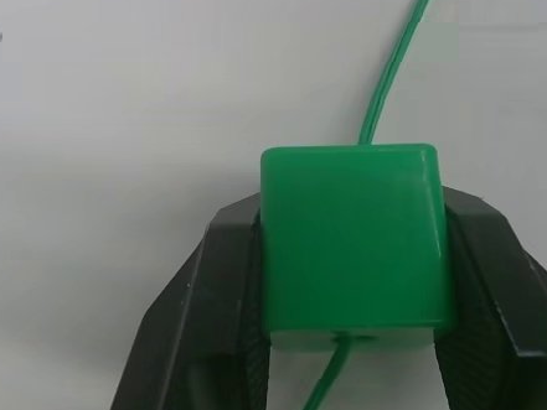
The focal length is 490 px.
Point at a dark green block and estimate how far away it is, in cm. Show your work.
Pixel: (354, 237)
Opposite edges: (264, 249), (444, 242)
Size in the image = √((444 - 264)² + (249 - 242)²) = 180 px
Actual size ≈ 2.7 cm
Distance from the camera = focal length × actual size / size in the image = 490 × 2.7 / 180 = 7.3 cm
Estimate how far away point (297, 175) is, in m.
0.077
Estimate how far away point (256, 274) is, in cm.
7.1
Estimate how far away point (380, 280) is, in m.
0.070
